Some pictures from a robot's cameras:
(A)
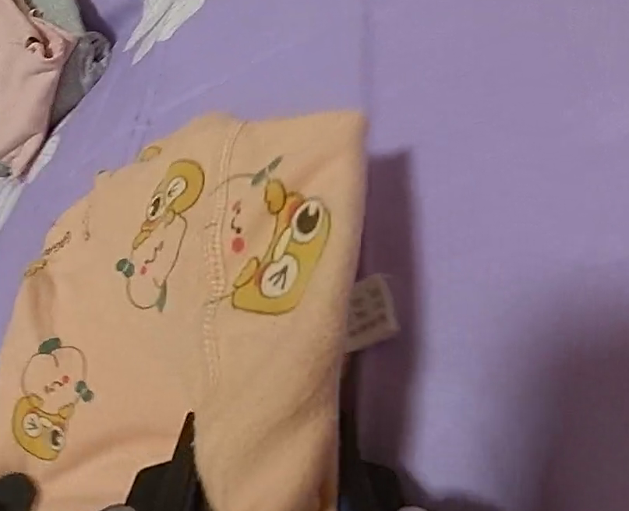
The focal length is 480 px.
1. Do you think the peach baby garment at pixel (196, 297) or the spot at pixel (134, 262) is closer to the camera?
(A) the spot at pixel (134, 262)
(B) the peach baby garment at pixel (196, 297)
(B)
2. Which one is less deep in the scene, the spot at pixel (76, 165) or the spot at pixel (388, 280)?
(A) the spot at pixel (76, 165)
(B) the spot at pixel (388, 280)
(B)
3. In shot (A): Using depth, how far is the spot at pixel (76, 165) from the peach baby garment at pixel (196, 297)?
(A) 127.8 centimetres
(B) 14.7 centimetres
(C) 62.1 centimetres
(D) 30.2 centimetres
(D)
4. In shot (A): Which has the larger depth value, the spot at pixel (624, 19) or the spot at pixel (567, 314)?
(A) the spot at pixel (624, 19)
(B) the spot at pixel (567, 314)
(A)
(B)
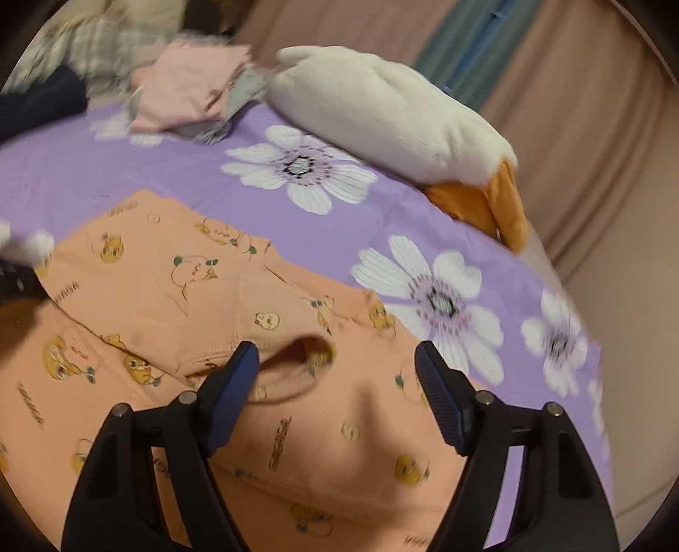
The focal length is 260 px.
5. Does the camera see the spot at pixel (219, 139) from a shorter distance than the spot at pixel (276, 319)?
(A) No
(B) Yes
(A)
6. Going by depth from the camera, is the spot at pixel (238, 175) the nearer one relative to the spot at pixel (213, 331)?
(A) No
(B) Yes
(A)
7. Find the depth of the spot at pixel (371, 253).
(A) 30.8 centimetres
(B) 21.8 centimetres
(A)
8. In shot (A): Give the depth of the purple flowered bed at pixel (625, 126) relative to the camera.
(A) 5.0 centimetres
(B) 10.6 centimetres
(B)
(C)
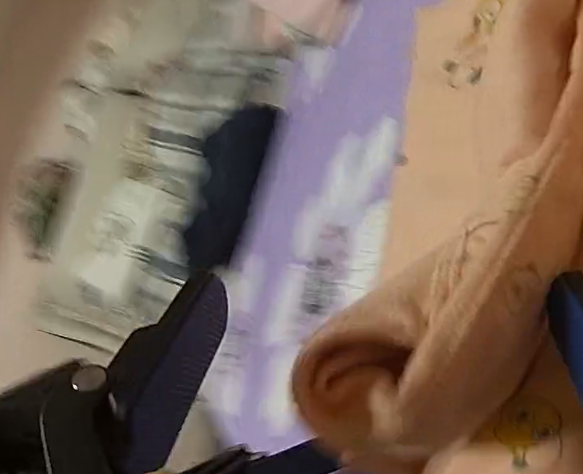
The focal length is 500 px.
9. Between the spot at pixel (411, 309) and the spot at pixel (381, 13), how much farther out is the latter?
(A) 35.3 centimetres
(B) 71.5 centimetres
(A)
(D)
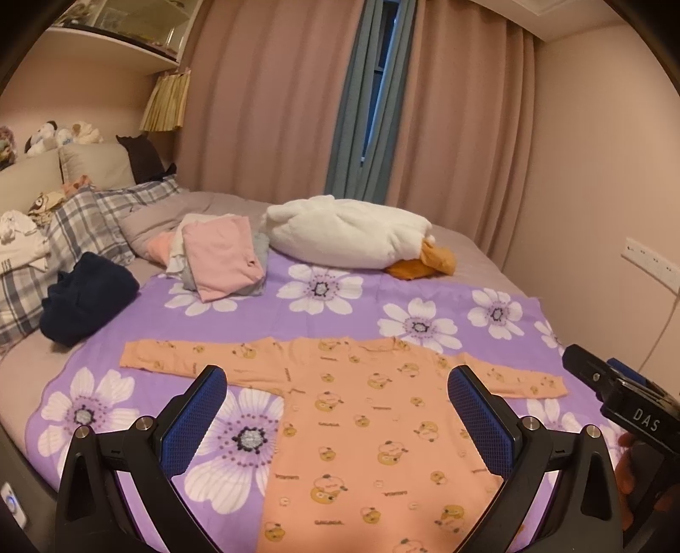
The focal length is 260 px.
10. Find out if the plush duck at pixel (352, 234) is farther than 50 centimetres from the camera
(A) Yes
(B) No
(A)
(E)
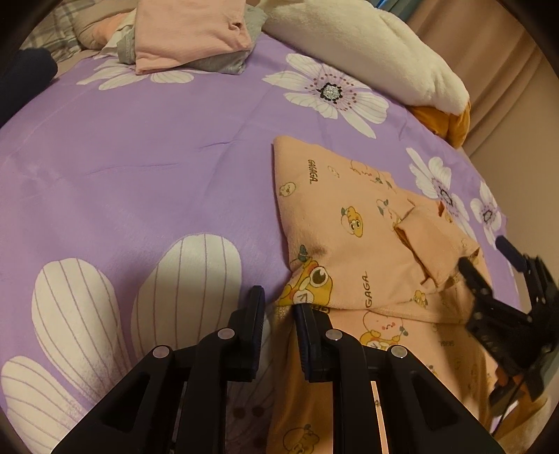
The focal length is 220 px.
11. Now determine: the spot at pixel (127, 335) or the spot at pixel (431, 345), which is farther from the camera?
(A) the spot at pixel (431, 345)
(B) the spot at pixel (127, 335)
(A)
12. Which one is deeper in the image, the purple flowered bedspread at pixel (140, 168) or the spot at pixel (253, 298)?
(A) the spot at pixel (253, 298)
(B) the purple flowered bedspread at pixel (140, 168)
(B)
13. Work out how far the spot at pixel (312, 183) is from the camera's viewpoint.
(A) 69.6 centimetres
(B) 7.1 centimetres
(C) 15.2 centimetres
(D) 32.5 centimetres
(C)
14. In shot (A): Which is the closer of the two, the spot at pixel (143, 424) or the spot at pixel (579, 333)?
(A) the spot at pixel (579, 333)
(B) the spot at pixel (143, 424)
(A)
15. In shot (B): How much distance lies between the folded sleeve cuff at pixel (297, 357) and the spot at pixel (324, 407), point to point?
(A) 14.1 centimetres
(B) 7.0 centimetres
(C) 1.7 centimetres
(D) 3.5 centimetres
(D)
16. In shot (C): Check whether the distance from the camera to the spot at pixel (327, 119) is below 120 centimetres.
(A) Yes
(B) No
(A)
